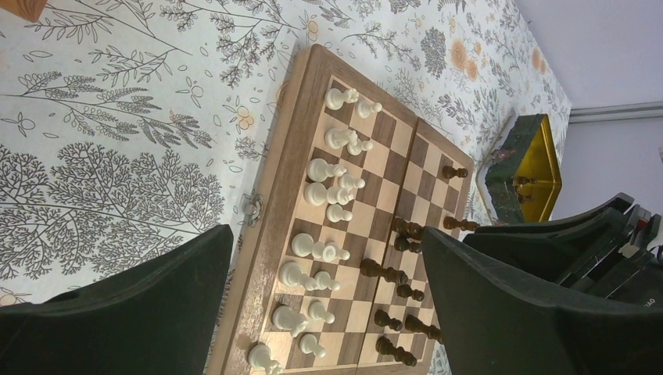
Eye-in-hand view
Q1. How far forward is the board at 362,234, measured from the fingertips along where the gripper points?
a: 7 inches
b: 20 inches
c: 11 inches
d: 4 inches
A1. d

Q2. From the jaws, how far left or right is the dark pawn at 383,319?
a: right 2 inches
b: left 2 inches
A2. a

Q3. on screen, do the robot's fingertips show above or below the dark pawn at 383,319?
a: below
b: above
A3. b

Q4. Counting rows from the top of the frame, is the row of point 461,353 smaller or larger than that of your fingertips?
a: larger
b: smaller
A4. a

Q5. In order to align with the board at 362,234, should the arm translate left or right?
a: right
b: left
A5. a

